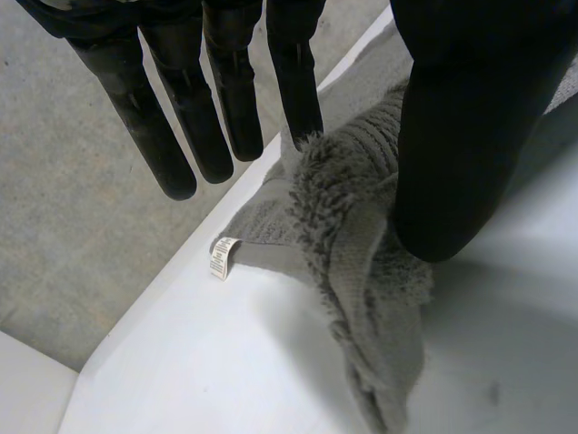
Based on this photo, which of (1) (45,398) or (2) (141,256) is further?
(2) (141,256)

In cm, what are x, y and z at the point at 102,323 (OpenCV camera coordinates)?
(-31.9, 18.2, 60.5)

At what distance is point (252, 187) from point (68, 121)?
0.311 metres

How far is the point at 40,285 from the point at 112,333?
0.136 m

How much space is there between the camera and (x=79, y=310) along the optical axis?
0.591 m

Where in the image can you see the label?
(224,258)

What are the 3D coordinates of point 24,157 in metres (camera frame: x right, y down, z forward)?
(-0.407, -0.091, 0.547)

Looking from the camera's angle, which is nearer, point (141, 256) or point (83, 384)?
point (83, 384)

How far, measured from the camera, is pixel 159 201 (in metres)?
0.625

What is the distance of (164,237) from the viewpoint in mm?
632

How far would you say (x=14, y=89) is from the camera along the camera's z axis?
536mm

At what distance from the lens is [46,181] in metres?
0.560

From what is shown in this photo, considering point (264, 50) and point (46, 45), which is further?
point (264, 50)

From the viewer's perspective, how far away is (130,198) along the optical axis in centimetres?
60.7

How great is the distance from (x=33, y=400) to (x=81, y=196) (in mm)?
299

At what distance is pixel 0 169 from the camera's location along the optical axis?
0.537 metres

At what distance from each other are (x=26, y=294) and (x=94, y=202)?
176 millimetres

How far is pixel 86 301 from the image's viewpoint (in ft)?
1.949
